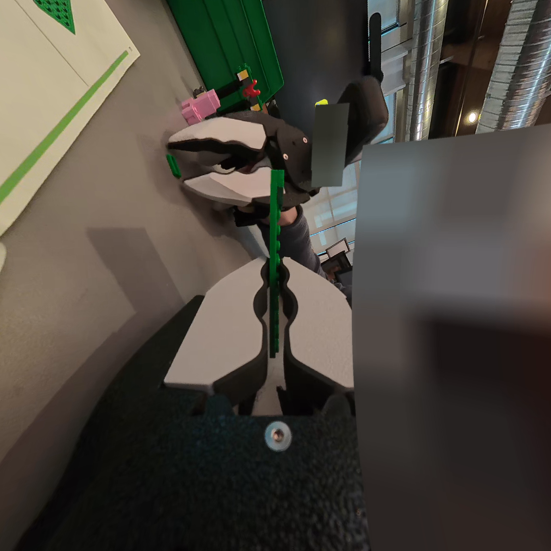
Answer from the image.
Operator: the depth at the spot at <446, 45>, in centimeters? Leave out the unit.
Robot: 296.0
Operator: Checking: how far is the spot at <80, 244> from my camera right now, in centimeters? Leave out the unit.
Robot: 8.7
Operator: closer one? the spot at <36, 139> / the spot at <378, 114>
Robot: spot at <36, 139>
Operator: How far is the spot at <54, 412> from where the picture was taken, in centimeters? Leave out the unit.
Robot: 6.4
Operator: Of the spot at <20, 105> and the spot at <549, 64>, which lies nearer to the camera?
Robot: spot at <20, 105>
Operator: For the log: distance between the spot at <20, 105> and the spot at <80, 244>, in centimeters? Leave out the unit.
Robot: 5.0
